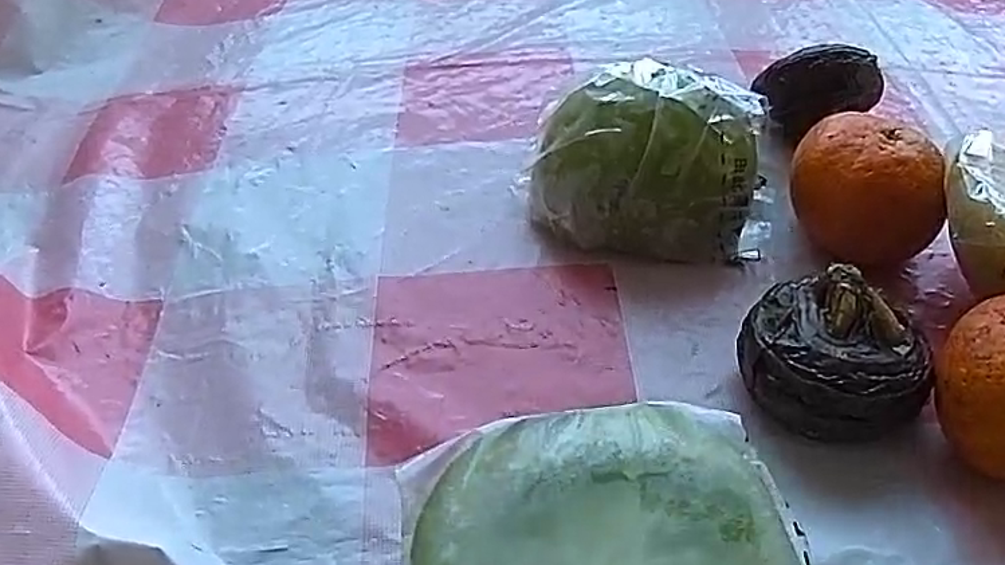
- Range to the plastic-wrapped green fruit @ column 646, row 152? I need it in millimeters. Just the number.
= 186
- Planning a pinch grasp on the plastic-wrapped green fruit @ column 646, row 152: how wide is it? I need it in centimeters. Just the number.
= 5.4
